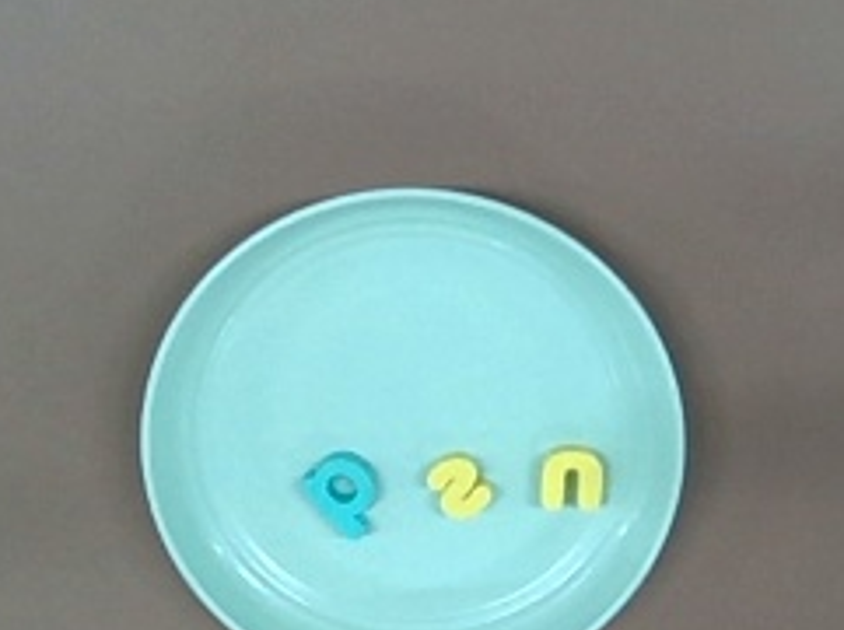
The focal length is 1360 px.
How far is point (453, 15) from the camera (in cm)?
47.6
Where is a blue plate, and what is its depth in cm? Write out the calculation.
Location: (418, 425)
Endpoints: (141, 442), (684, 442)
Span in pixels = 684 - 141 = 543 px
Real span ~ 19.9 cm
Distance from the camera = focal length * real span / span in pixels = 1360 * 19.9 / 543 = 49.8 cm
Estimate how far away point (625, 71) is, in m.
0.483
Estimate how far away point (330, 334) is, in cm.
50.4
